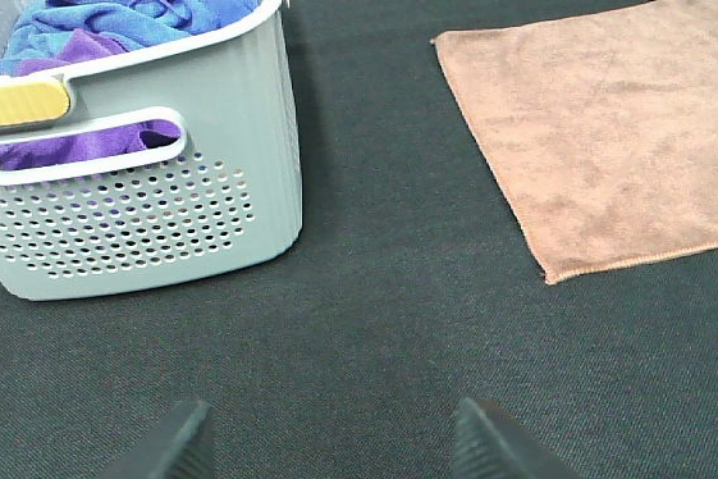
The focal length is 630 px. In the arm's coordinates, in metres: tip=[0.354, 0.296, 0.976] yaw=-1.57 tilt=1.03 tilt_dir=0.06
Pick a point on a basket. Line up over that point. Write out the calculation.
Basket: pixel (143, 218)
Where the gripper would land: below the picture
Offset right in the picture ≈ -0.132 m
Offset up in the picture ≈ 0.230 m
Picture right, in the arm's axes = (cos(yaw), sin(yaw)) = (cos(-1.57), sin(-1.57)) = (0.001, -1.000)
Picture up, in the arm's axes = (-sin(yaw), cos(yaw)) = (1.000, 0.001)
Move = offset right × picture right + offset up × picture up = -0.132 × (0.001, -1.000) + 0.230 × (1.000, 0.001) = (0.230, 0.132) m
Goal = tip + move = (0.354, 0.296) + (0.230, 0.132) = (0.584, 0.428) m
Distance to move = √(0.230² + 0.132²) = 0.265 m
Already lined up (within 0.02 m)? 0.265 ≥ 0.02, so no
